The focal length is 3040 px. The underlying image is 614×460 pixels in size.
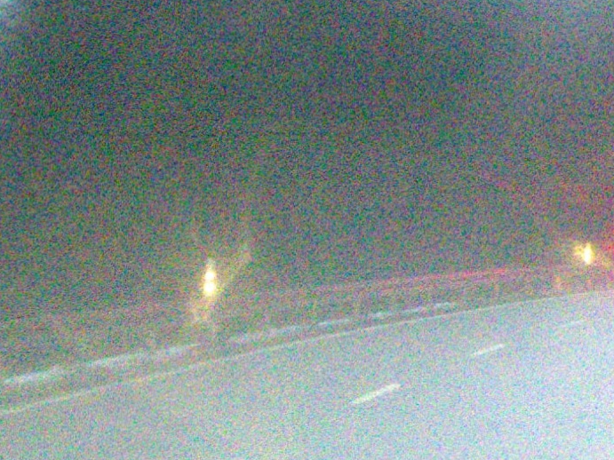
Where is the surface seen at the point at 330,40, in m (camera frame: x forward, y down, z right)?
(69.61, -4.30, 0.55)

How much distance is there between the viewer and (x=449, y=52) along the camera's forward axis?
75.8 meters

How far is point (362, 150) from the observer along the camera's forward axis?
6921 cm

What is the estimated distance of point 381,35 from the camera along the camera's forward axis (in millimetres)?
69816

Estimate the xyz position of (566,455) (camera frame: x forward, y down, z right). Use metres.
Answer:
(22.00, 1.62, 1.88)

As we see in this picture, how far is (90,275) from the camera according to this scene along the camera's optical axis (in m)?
55.0

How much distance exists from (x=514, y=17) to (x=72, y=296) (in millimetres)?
23405

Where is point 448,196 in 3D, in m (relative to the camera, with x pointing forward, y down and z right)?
(76.16, -0.83, 3.53)

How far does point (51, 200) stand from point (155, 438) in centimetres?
3255

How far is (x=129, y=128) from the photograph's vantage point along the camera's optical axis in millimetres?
55203

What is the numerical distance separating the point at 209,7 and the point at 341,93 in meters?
14.8

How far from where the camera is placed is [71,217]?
55063 millimetres

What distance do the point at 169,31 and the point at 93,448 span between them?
32.8 m

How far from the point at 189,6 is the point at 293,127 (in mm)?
16351

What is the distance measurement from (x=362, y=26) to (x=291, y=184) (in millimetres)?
4084

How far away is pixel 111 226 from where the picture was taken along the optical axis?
53.1 metres

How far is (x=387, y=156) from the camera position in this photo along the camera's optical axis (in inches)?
2718

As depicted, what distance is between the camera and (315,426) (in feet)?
82.5
